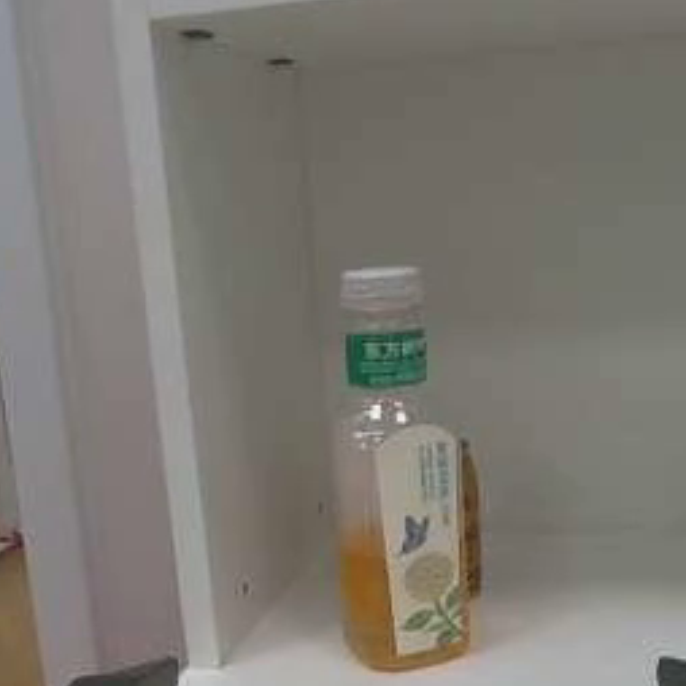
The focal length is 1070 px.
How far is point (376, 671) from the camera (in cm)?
55.3
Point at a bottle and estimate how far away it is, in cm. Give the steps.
Pixel: (395, 463)
Edge pixels: (387, 268), (408, 667)
Apparent size = √((408 − 387)² + (667 − 268)²) = 400 px
Real size ≈ 20.2 cm
Distance = focal length × real size ÷ apparent size = 1070 × 20.2 ÷ 400 = 54.0 cm
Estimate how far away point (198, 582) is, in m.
0.555
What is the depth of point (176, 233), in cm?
52.0
